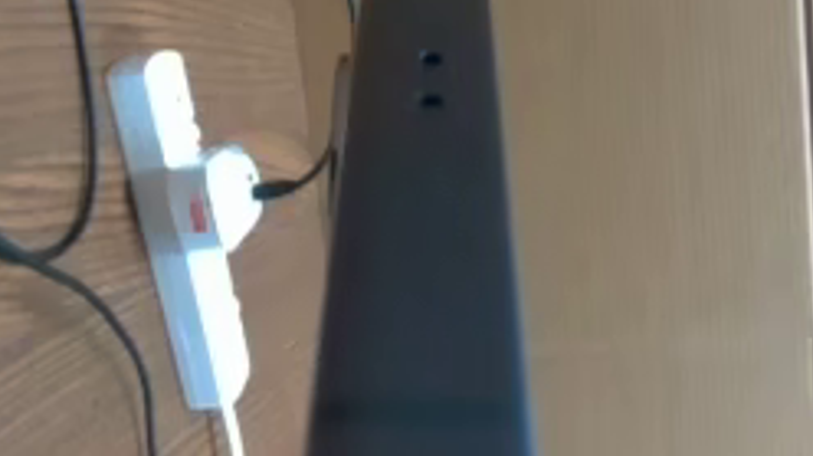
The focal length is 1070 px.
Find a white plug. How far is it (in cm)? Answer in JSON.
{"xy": [198, 211], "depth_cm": 57.1}
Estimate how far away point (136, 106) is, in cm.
56.4
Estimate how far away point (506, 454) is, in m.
0.072
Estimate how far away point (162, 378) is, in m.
0.599
